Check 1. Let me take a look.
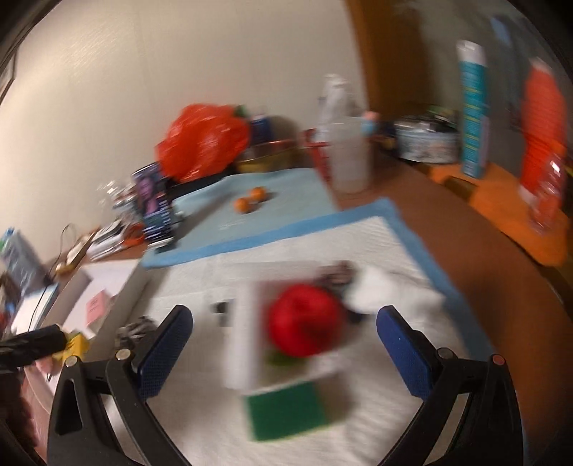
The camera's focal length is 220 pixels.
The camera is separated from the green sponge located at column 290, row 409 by 13 cm.
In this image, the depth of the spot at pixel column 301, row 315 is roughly 17 cm.
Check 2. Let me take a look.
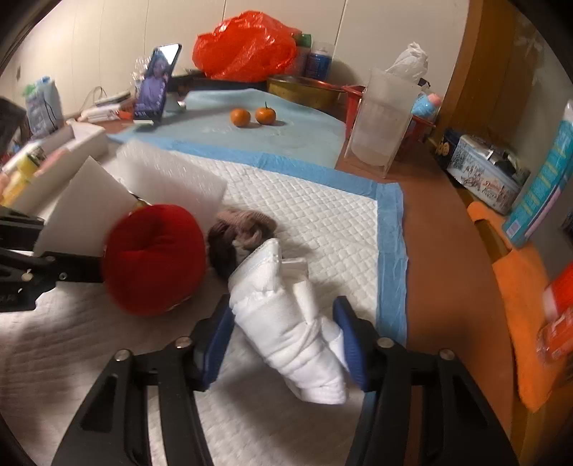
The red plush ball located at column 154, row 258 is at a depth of 10 cm.
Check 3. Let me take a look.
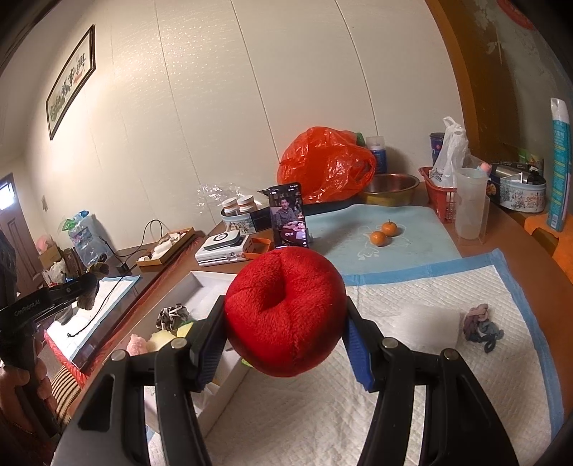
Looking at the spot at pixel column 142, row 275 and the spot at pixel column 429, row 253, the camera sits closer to the spot at pixel column 429, row 253.
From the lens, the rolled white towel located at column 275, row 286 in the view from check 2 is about 9 cm away.
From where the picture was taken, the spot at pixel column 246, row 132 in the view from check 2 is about 32 cm away.
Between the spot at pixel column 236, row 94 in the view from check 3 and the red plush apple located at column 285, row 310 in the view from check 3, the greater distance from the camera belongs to the spot at pixel column 236, row 94 in the view from check 3.
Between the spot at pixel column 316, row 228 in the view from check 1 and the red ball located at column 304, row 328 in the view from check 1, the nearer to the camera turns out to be the red ball located at column 304, row 328 in the view from check 1.
